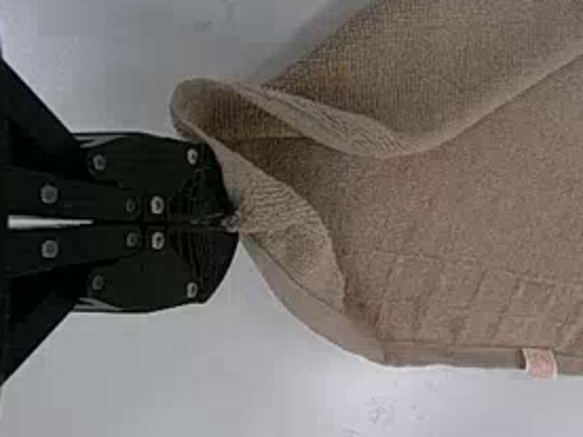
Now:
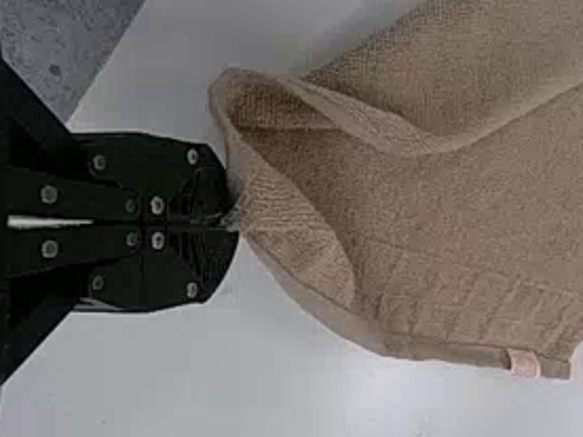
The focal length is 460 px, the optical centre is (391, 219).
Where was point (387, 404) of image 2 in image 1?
[340, 383]
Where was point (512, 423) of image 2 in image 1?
[484, 417]
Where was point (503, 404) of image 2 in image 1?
[474, 394]
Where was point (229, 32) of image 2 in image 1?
out of view
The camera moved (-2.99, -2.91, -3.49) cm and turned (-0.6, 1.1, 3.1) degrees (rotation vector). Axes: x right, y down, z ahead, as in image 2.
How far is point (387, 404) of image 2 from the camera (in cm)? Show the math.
Match in image 1: (340, 383)
Lens distortion: small
Corrected for the turn = (340, 383) rotated by (0.6, -1.1, -3.1) degrees = (340, 381)
Parallax in x = 340 - 387 = -47 px
Pixels from centre = 340 - 391 = -51 px
Depth = (focal length · move right - pixels from centre · move ahead) / parallax = (460 · (-2.99) - (-51) · (-3.49)) / (-47) = (-1375.4 - 177.99) / (-47) = -1553.39 / (-47) = 33.1 cm
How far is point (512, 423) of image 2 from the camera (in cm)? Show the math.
Match in image 1: (484, 417)
Lens distortion: small
Corrected for the turn = (484, 417) rotated by (0.6, -1.1, -3.1) degrees = (485, 406)
Parallax in x = 485 - 512 = -27 px
Pixels from centre = 485 - 391 = 94 px
Depth = (focal length · move right - pixels from centre · move ahead) / parallax = (460 · (-2.99) - 94 · (-3.49)) / (-27) = (-1375.4 - (-328.06)) / (-27) = -1047.34 / (-27) = 38.8 cm
